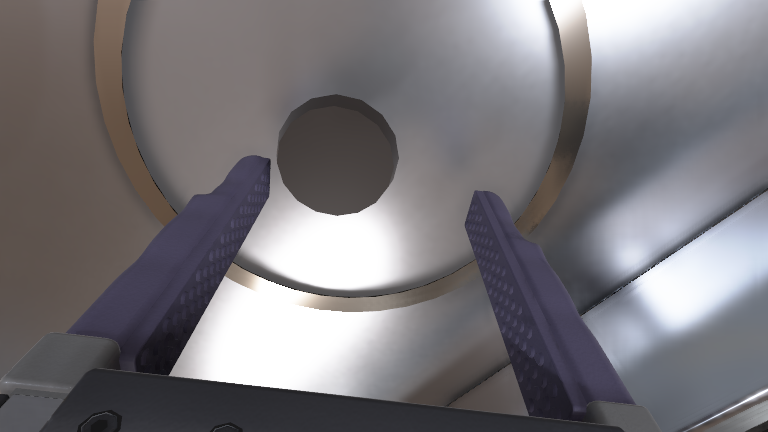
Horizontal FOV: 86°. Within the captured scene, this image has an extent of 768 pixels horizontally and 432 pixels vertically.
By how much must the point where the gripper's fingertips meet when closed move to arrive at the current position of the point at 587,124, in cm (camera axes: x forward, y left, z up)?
(1.6, -9.5, 3.1)

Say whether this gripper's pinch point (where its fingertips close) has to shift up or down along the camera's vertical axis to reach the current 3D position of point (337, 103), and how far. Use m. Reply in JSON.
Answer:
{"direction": "up", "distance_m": 0.027}

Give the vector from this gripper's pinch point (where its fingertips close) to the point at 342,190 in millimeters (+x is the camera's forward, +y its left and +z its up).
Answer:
(-21, 10, 0)

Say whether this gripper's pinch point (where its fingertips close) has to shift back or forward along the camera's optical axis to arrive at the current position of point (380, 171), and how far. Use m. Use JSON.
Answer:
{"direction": "back", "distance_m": 0.025}

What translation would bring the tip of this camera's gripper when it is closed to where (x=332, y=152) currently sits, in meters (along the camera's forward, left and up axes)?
(-0.028, 0.012, 0.012)

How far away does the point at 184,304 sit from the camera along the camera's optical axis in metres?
0.09

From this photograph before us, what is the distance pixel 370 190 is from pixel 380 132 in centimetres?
2.1

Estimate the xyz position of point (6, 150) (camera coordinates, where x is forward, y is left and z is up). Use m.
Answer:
(0.190, 0.173, 0.030)

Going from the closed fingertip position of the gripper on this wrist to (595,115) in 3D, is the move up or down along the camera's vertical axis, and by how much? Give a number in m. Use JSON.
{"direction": "up", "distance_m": 0.035}

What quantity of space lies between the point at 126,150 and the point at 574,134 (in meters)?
0.20

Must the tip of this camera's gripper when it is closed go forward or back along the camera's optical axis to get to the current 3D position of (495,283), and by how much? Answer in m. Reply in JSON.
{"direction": "back", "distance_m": 0.039}

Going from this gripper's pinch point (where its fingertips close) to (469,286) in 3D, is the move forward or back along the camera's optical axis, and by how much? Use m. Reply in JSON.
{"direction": "forward", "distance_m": 0.059}

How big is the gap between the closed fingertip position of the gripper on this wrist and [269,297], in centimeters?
10.2

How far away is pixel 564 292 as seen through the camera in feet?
0.37

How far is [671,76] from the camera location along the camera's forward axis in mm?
174

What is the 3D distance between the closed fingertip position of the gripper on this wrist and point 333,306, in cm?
8.7

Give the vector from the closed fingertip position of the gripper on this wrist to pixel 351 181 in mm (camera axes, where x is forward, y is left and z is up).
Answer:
(-23, 6, 3)

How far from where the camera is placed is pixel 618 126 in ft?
0.60

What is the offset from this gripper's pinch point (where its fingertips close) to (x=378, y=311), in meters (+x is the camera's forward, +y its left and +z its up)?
(0.068, -0.002, -0.064)

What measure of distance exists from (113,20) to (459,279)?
189 millimetres
